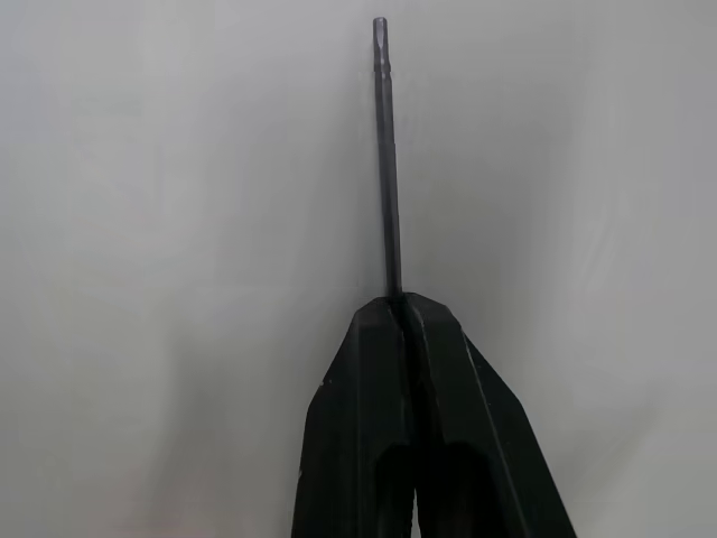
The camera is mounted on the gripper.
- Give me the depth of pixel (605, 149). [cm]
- Close to 10.2 cm.
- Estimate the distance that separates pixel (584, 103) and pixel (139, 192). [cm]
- It's about 10.2 cm.
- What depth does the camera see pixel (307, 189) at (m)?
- It's roughly 0.098 m from the lens.
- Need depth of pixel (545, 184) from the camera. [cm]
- 10.3 cm, roughly.
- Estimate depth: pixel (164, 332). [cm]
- 10.2 cm from the camera.
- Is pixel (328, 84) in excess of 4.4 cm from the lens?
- Yes.
